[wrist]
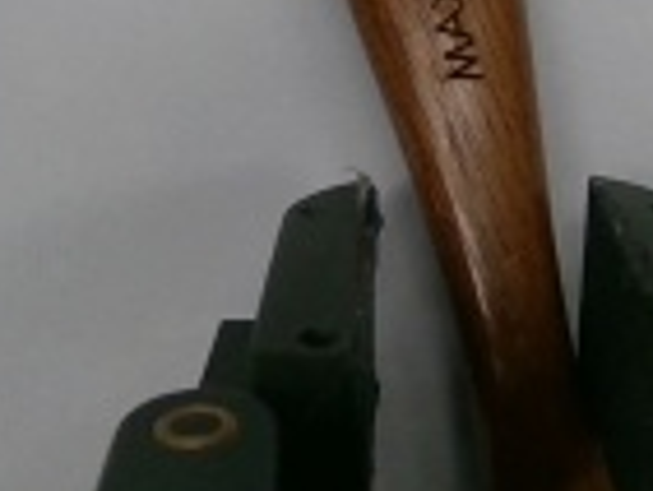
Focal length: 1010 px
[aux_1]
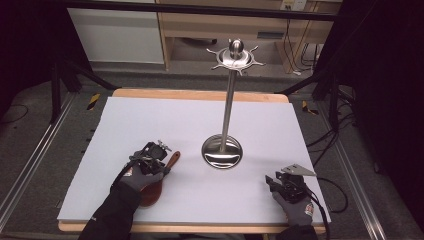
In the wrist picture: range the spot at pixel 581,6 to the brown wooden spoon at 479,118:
2.3 cm.
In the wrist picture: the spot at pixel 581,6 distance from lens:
11.4 cm.
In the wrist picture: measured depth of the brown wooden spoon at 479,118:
10.2 cm.
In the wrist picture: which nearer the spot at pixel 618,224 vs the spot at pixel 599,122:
The spot at pixel 618,224.
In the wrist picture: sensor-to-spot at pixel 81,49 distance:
11.7 cm.
